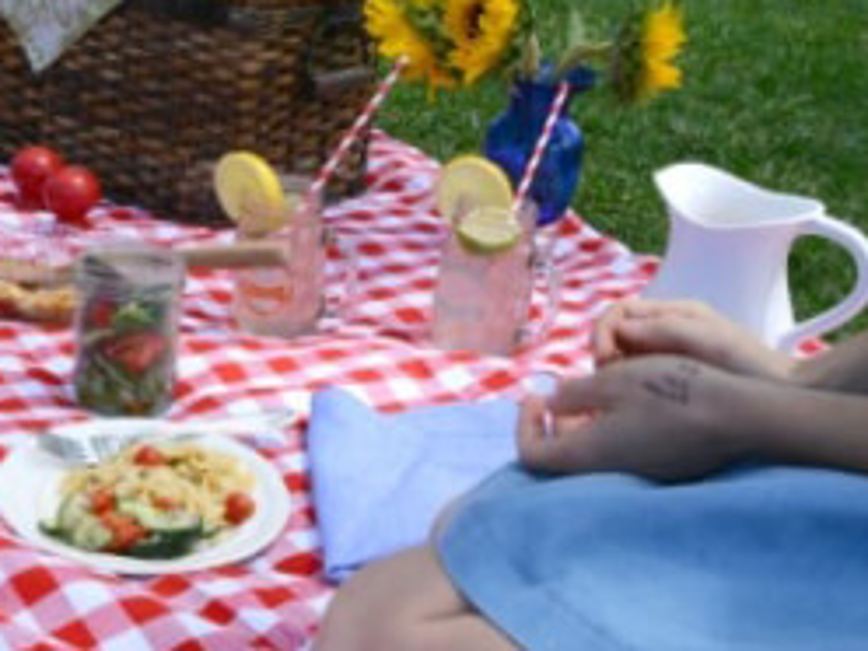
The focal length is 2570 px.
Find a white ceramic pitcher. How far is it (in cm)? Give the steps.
Pixel: (750, 253)
Endpoints: (656, 187), (866, 306)
Size in the image = √((866 - 656)² + (306 - 187)²) = 241 px
Actual size ≈ 20.8 cm
Depth = focal length × actual size / size in the image = 2570 × 20.8 / 241 = 221.8 cm
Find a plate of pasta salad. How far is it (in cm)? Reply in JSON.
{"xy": [145, 502], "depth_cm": 202.7}
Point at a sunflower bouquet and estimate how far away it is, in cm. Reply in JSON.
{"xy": [502, 22], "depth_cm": 241.1}
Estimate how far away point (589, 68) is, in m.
2.526
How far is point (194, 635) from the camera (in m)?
1.932
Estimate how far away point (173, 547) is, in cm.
201.7
